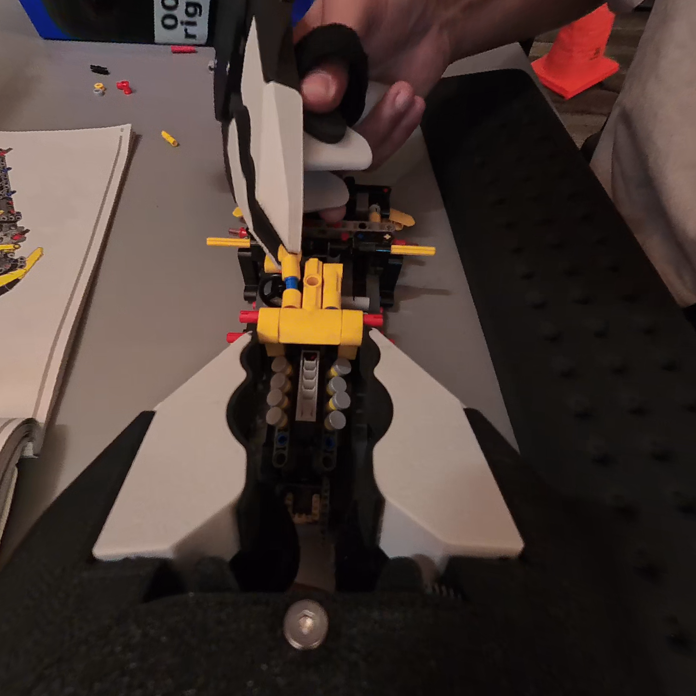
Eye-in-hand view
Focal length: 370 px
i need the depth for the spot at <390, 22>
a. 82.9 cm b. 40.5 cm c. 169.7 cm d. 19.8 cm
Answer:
d.
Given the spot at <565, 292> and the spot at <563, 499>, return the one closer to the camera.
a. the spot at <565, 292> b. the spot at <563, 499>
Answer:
b.
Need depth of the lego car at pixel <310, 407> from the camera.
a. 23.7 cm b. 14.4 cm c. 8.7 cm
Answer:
b.
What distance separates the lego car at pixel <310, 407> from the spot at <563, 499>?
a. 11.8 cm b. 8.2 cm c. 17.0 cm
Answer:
a.
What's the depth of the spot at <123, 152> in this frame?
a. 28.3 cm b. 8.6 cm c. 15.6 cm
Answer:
a.
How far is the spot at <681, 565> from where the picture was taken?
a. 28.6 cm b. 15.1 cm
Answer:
b.
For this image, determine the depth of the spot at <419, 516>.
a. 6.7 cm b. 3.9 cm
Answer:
a.
